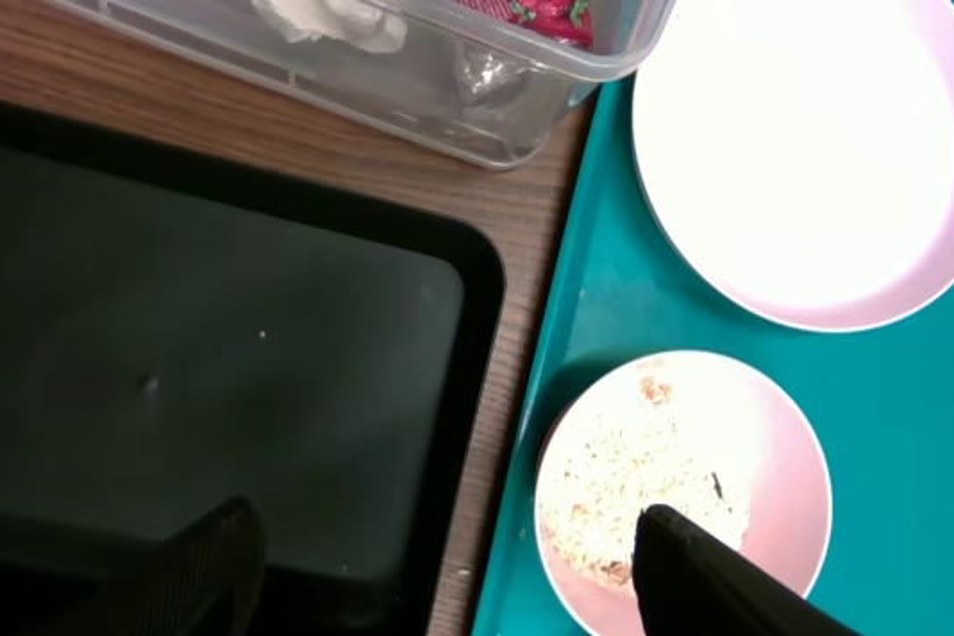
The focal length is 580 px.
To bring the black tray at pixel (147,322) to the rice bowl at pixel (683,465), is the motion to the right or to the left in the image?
Right
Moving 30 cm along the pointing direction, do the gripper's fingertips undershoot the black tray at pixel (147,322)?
No
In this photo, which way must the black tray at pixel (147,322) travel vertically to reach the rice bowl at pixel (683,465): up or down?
Down
